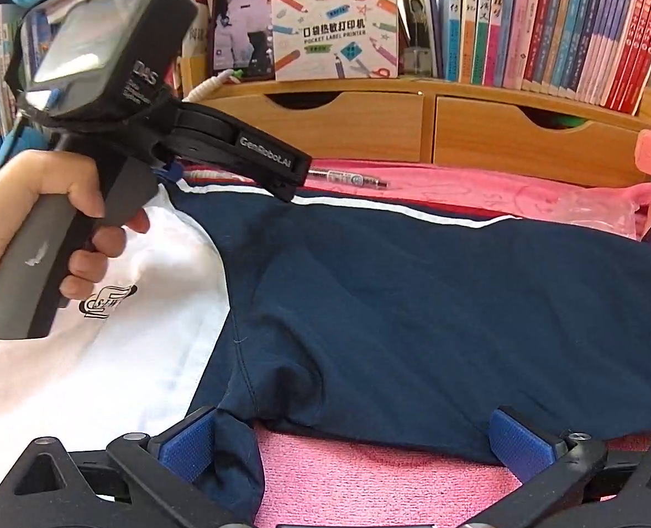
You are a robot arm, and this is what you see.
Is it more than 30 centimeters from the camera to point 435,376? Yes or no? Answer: no
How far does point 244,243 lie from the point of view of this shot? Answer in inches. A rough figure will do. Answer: Depth: 10 inches.
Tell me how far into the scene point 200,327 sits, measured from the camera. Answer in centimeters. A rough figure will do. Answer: Depth: 19 centimeters.
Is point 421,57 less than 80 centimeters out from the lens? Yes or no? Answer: yes
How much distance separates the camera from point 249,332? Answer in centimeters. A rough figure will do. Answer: Roughly 18 centimeters.
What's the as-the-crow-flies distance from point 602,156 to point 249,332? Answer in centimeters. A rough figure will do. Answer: About 37 centimeters.
